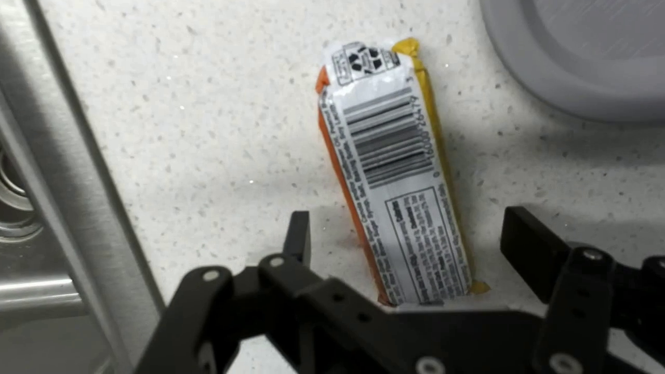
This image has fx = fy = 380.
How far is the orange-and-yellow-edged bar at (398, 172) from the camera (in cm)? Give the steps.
Physical size ≈ 4.0 cm
Opposite edges: (341, 188), (445, 159)
Size in the image = √((445 − 341)² + (188 − 159)²) = 108 px
Depth = focal length × physical size / size in the image = 380 × 4.0 / 108 = 14.1 cm
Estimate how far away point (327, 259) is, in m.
0.186
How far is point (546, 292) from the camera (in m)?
0.129
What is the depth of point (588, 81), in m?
0.131
